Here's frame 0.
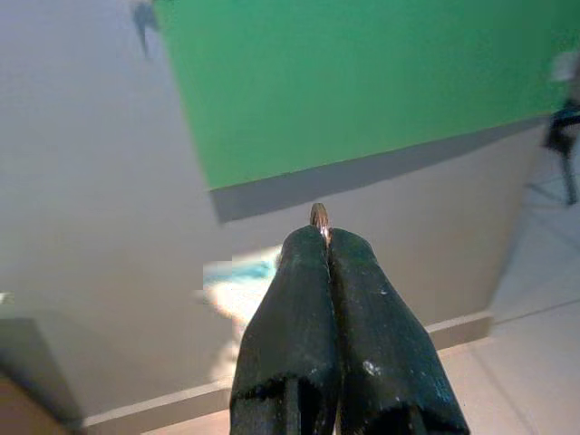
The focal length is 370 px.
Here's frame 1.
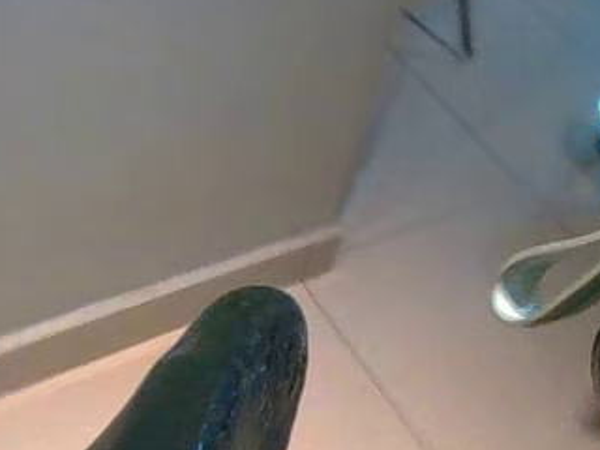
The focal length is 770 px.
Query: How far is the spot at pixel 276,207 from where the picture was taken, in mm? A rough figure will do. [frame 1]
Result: approx. 978 mm
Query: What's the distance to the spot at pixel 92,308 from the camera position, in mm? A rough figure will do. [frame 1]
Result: approx. 925 mm
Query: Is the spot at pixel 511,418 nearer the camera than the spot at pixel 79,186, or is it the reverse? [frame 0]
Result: the spot at pixel 79,186
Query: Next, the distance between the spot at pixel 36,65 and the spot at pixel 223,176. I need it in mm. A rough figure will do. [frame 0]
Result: approx. 254 mm
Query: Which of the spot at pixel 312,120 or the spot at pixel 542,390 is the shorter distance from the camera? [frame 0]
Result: the spot at pixel 312,120
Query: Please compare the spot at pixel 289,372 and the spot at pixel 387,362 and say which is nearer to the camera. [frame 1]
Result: the spot at pixel 289,372
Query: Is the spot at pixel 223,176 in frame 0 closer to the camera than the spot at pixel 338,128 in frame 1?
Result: yes
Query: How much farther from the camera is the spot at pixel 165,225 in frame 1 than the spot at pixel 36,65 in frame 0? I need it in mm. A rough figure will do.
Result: 465 mm
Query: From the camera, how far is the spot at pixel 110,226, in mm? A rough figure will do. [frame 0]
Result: approx. 556 mm
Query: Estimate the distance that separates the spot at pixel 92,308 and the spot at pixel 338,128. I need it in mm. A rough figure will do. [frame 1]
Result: approx. 362 mm
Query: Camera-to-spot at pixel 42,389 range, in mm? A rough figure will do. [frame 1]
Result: approx. 944 mm
